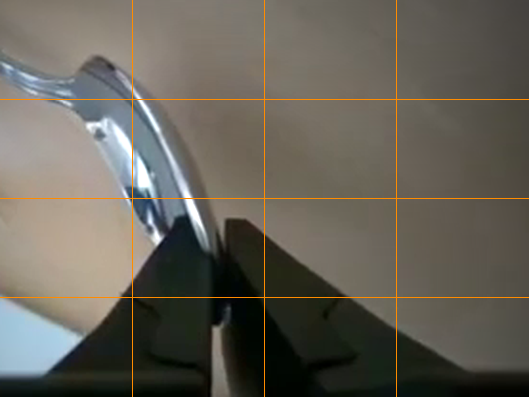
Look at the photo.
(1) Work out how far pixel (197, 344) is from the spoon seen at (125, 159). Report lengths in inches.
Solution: 2.7 in.
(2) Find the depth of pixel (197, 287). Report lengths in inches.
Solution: 3.1 in.
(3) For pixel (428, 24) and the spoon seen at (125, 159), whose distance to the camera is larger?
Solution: The spoon seen at (125, 159).
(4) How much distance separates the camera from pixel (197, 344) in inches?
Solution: 2.5 in.
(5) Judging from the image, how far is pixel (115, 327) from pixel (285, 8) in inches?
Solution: 2.9 in.
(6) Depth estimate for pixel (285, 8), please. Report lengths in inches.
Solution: 4.6 in.
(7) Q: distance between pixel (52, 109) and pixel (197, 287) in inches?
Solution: 4.0 in.
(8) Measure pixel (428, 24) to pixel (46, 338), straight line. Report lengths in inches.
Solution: 4.9 in.
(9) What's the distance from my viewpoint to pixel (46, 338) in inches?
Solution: 6.6 in.
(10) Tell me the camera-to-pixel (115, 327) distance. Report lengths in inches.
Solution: 2.6 in.
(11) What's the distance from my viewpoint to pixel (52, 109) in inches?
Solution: 6.3 in.
